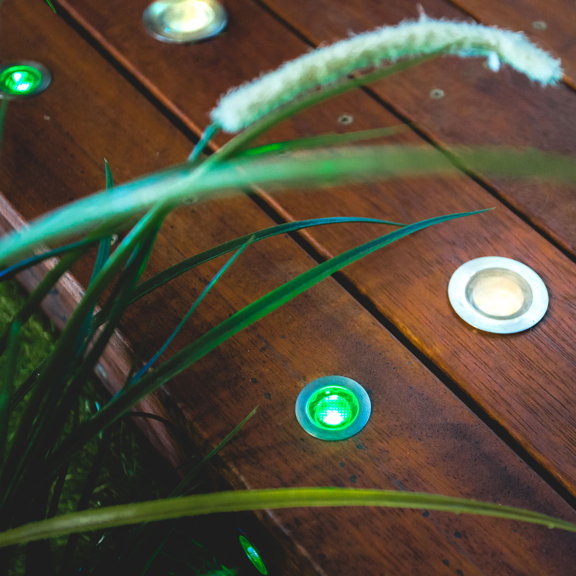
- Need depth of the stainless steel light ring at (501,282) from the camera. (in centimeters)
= 54
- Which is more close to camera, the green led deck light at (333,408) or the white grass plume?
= white grass plume
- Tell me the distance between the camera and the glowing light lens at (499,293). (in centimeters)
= 53
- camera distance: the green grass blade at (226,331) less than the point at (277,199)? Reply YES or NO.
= YES
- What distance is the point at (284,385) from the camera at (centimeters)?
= 50
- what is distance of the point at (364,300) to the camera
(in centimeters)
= 54
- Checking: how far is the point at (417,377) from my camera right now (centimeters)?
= 50
